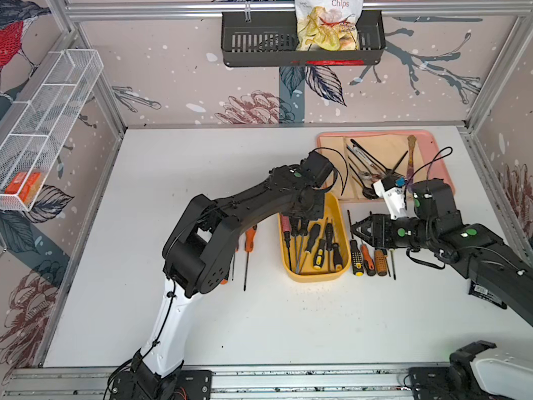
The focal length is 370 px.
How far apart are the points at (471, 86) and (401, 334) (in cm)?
81.4
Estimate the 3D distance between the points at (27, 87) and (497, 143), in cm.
129.0
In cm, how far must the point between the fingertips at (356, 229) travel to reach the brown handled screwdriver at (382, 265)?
15.8
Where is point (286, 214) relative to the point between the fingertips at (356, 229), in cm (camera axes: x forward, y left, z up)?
7.5, 15.3, 2.1
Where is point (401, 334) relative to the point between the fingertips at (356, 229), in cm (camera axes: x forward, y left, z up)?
1.4, -10.6, -23.9
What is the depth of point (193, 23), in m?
1.017
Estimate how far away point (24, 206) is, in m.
0.652
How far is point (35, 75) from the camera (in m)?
0.847
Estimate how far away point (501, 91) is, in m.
1.136
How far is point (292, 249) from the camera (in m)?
0.938
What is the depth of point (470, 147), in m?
1.199
